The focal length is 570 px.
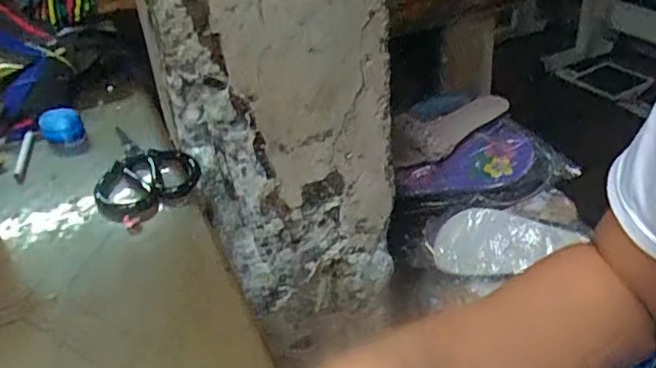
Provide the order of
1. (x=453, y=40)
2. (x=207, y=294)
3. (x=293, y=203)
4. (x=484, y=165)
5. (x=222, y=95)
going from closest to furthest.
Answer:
(x=207, y=294), (x=222, y=95), (x=293, y=203), (x=484, y=165), (x=453, y=40)

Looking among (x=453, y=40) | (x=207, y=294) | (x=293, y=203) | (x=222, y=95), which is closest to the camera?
(x=207, y=294)

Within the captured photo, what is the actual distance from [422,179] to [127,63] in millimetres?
440

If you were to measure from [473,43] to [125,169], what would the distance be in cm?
74.4

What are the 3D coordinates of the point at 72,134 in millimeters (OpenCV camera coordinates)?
(-300, -59, 676)

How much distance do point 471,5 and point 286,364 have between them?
2.261ft

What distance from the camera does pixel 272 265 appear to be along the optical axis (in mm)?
630

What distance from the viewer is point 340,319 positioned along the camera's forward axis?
27.88 inches

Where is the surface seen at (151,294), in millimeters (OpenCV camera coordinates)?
(-138, 87, 449)

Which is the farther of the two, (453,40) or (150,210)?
(453,40)

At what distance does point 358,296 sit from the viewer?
27.74 inches

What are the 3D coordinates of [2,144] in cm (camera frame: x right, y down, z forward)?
(-39.4, -4.8, 69.6)

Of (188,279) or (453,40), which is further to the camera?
(453,40)

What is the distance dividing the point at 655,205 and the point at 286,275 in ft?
1.35

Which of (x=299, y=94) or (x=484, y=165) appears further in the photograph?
(x=484, y=165)

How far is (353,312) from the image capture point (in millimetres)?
712

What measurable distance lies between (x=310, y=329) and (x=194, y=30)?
1.267 ft

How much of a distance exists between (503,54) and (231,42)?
89.0 cm

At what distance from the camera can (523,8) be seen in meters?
1.16

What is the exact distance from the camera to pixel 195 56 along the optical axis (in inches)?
19.22

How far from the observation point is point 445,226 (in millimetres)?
766

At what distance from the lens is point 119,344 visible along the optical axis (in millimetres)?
405

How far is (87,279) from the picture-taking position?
463mm
